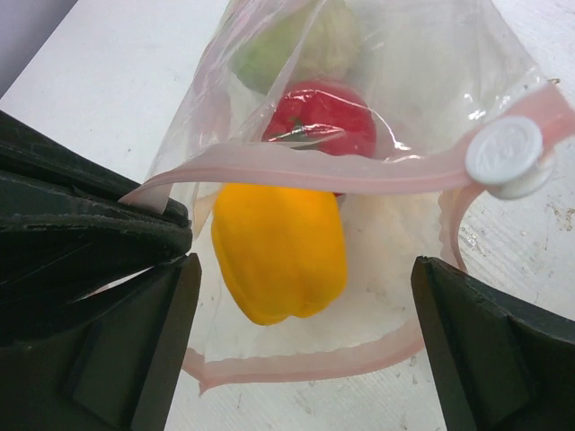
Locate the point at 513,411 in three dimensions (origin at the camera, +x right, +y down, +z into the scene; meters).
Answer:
(0.045, 0.039, 0.075)

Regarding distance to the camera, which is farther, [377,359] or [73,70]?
[73,70]

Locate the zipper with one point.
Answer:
(331,171)

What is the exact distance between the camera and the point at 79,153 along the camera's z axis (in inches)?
16.58

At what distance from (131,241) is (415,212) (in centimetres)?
22.0

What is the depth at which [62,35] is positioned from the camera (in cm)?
46.2

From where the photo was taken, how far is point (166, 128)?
38.2 centimetres

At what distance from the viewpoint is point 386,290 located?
280 millimetres

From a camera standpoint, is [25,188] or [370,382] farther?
[370,382]

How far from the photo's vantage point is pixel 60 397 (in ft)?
0.231

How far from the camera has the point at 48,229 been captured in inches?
3.46

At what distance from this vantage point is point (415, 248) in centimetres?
27.7

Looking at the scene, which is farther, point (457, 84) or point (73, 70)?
point (73, 70)

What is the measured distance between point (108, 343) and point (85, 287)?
0.036 m

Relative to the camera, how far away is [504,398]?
78 millimetres

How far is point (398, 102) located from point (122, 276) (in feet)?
0.794

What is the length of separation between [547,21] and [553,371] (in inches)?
11.78

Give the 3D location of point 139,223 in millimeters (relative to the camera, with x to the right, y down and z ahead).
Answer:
(-40, 2, 109)
